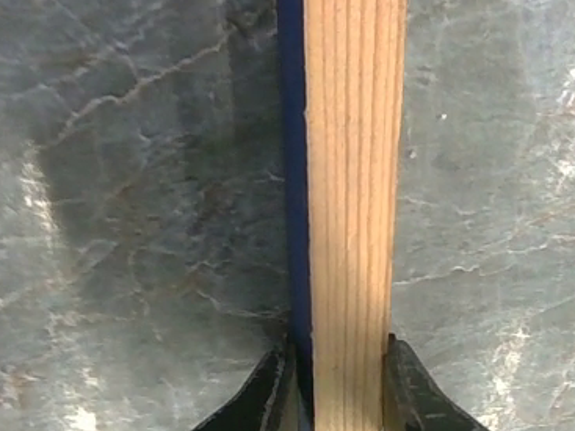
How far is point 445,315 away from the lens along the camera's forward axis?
0.16m

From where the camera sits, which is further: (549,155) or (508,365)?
(508,365)

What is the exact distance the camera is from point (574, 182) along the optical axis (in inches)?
5.73

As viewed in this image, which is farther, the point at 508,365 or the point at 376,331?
the point at 508,365

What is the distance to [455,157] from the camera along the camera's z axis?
0.14 metres

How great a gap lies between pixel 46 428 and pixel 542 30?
5.04 inches

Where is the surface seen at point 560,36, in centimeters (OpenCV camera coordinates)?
(5.2, -3.4, 12.7)

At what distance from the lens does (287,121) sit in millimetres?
120

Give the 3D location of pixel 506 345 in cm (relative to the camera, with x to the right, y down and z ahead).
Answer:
(5.6, 3.3, 16.7)

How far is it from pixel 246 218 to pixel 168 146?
0.02 metres

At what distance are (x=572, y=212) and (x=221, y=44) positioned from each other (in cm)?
8.7

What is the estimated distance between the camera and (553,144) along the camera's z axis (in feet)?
0.46

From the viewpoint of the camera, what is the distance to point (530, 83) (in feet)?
0.43

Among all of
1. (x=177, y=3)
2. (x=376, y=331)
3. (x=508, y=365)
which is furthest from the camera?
(x=508, y=365)

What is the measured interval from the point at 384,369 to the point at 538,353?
64mm

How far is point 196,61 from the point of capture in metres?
0.12

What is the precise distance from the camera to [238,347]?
146 millimetres

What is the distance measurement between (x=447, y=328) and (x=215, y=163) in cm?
7.1

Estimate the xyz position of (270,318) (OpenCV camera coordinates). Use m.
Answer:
(-0.003, 0.022, 0.145)

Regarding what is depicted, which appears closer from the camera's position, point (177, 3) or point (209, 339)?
point (177, 3)

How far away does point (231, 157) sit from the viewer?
124mm

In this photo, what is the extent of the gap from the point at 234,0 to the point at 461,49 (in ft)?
0.14

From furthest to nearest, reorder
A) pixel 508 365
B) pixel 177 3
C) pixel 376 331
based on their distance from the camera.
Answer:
1. pixel 508 365
2. pixel 376 331
3. pixel 177 3
